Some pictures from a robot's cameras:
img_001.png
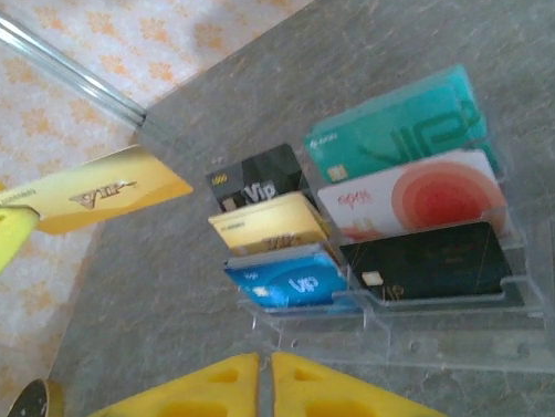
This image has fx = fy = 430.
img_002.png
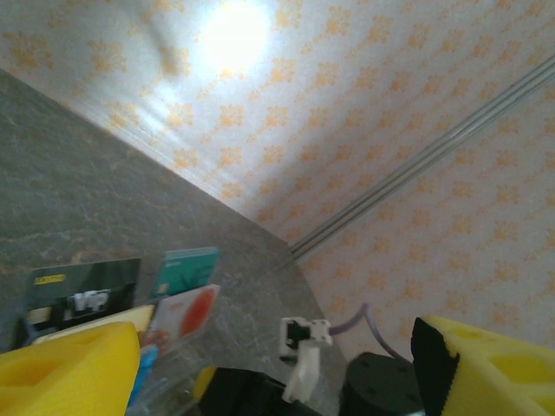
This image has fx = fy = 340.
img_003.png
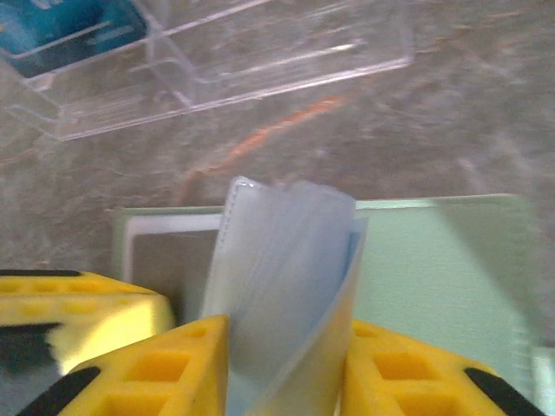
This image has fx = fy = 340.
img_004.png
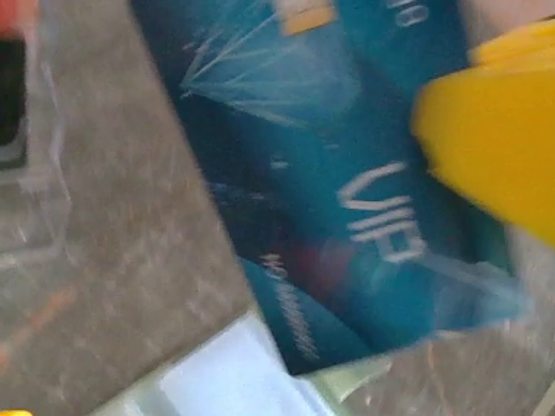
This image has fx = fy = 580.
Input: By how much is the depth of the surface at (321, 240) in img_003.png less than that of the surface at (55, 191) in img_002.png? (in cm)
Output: 27.7
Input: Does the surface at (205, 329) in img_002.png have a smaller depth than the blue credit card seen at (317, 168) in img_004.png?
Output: No
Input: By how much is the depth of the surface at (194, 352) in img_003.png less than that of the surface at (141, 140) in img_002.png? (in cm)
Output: 53.5
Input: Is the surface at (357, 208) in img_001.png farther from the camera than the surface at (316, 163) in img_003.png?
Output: Yes
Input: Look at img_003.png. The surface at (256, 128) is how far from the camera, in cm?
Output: 14.8
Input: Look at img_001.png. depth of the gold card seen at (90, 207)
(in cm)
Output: 20.3
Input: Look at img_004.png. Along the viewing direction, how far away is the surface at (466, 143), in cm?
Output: 9.8
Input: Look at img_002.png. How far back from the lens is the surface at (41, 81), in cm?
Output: 47.9
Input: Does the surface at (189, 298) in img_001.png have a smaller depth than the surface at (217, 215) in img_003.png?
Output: No
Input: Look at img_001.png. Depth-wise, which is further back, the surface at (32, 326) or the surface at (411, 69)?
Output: surface at (32, 326)
